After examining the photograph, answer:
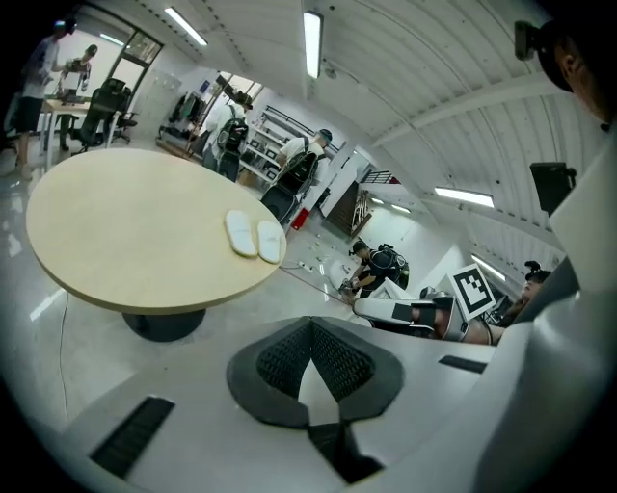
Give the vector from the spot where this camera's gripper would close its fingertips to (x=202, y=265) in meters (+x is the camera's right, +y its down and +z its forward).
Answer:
(-0.248, -0.010, 0.176)

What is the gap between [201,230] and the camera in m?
0.37

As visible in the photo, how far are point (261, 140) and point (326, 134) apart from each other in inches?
83.96

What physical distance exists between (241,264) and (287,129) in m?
3.74

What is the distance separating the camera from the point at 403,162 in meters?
3.00

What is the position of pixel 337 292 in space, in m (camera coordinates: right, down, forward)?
(0.453, 0.738, 2.241)

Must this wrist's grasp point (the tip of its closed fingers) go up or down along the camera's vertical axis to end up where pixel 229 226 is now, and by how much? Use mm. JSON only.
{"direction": "up", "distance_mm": 117}

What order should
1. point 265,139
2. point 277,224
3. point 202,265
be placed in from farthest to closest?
point 265,139, point 277,224, point 202,265

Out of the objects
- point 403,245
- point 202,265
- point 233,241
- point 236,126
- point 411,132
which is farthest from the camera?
point 403,245

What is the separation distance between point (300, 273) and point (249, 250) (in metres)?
1.65

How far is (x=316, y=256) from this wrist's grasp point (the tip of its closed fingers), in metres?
2.75

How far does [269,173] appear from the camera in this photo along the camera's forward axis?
3.14 m

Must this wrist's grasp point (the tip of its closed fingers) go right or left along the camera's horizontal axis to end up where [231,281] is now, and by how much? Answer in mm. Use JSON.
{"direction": "left", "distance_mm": 184}

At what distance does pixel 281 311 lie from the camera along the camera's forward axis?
1.28 m

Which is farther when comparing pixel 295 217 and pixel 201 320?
pixel 295 217

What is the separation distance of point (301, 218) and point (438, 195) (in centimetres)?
362.7

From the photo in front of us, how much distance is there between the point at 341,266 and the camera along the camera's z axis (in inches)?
130.49

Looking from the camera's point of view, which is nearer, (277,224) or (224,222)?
(224,222)

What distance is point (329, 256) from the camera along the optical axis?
3.31 m

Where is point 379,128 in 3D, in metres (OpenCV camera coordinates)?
(1.500, -2.534, 2.450)

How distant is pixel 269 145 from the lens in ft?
9.37

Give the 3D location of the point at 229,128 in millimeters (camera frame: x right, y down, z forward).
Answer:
(-875, -1299, 1227)

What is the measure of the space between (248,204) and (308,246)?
2.33 metres

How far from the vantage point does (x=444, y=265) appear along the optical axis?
340.8 cm

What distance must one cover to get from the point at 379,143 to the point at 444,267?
3.92 meters

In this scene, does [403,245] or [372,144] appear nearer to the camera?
[372,144]

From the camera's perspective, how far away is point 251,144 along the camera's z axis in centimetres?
285.2
